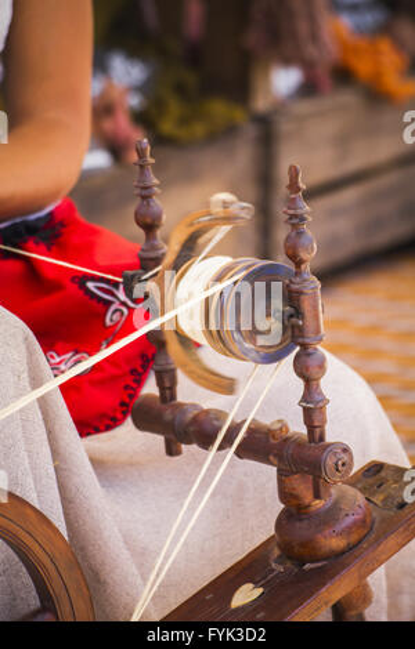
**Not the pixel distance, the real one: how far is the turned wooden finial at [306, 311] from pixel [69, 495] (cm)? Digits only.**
27.1

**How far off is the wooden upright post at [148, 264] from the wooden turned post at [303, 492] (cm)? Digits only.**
25.5

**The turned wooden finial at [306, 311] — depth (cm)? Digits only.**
118.3

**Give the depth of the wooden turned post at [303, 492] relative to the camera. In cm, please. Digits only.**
125.2

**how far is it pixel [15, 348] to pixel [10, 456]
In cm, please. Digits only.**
9.1

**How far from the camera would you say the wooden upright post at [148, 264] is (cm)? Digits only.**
130.3

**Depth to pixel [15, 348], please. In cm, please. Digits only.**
117.9

